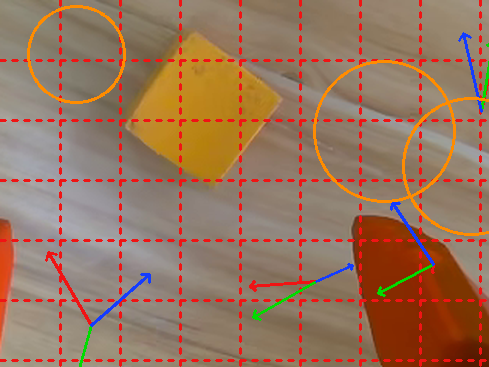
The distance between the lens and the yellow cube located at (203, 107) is 8.1 inches.
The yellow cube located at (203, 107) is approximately 1.6 inches in width.
